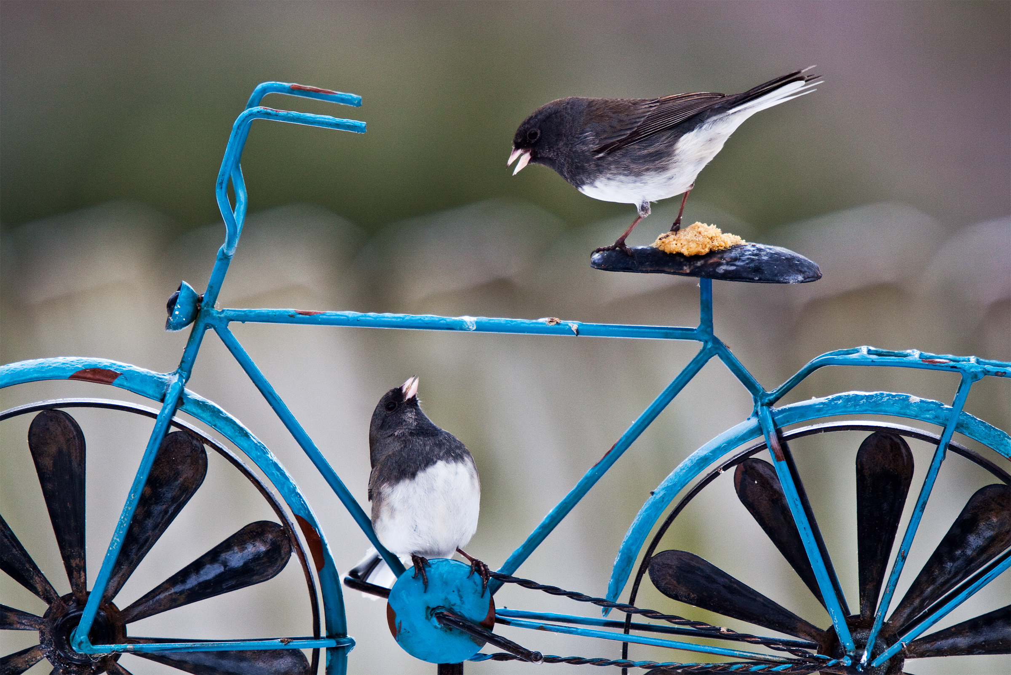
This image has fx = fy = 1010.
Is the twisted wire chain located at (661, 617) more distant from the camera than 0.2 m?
yes
